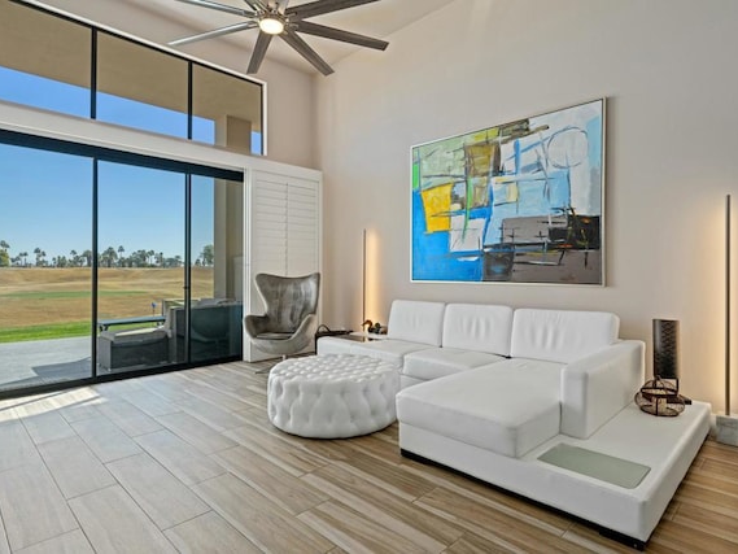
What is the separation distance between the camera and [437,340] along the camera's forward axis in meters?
4.16

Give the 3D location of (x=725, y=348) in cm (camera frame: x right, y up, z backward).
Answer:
(238, -47, -280)

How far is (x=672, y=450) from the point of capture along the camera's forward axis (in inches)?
82.4

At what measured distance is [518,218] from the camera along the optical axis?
3.86 meters

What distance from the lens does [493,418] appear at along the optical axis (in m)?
2.12

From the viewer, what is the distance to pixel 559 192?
3.59 m

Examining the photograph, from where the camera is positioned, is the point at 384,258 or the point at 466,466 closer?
the point at 466,466

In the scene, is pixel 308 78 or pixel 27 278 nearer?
pixel 27 278

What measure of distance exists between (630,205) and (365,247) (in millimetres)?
3014

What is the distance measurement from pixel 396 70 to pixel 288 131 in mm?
1787

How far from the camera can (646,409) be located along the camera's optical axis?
8.72 feet

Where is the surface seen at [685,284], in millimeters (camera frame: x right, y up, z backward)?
(2286, -56, -3038)

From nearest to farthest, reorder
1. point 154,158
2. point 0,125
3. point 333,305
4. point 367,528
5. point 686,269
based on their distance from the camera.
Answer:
point 367,528, point 686,269, point 0,125, point 154,158, point 333,305

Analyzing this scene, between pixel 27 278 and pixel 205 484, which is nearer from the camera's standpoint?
pixel 205 484

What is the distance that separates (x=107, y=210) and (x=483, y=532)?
176 inches

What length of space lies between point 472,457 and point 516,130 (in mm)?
2933

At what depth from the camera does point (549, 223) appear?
3.66 m

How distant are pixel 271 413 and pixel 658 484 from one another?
92.7 inches

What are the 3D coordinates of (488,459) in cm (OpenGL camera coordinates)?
(62, -94, -218)

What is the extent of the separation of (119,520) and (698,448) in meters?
3.22

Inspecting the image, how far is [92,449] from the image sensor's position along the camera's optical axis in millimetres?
2720

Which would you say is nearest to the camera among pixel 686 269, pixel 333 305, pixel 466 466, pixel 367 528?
pixel 367 528

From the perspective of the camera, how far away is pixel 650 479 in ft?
6.00
